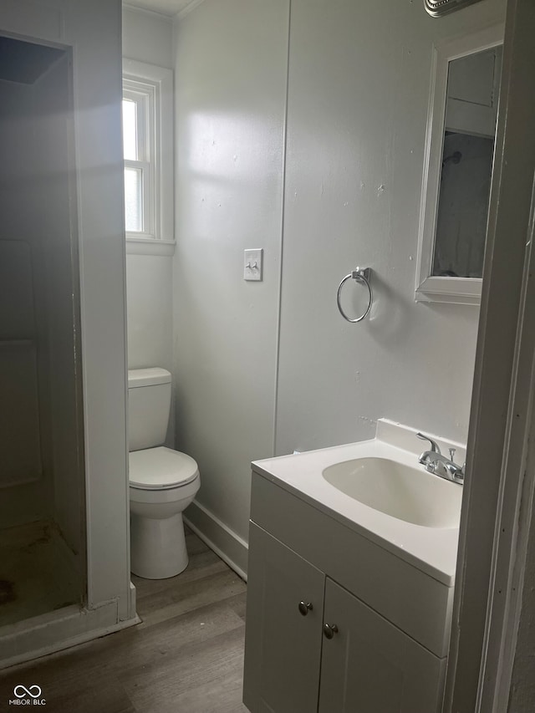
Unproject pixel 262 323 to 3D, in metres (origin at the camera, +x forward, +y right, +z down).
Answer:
(2.28, -0.02, -0.14)

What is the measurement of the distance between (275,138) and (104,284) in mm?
873

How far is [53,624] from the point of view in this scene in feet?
6.49

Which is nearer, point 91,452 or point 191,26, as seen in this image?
point 91,452

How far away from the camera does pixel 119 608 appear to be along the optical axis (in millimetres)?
2115

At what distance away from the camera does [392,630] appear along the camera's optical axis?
1.08 meters

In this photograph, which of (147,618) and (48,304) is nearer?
(147,618)

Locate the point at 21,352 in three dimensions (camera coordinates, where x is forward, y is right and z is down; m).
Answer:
(2.71, -1.23, -0.02)

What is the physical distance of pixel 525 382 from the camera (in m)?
0.50

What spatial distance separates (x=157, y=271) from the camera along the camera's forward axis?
294 centimetres

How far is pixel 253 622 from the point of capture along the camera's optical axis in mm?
1533

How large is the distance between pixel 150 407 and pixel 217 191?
1117mm

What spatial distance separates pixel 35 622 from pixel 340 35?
7.52ft

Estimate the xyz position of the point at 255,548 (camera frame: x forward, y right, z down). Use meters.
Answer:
(1.51, -0.03, 0.54)

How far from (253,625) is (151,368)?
169 cm

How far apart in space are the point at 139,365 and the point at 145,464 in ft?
1.96

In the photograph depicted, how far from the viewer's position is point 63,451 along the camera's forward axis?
8.19ft

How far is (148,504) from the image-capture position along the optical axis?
7.72ft

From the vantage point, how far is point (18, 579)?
2316 millimetres

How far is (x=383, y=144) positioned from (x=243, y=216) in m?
0.84

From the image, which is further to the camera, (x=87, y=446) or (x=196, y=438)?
(x=196, y=438)
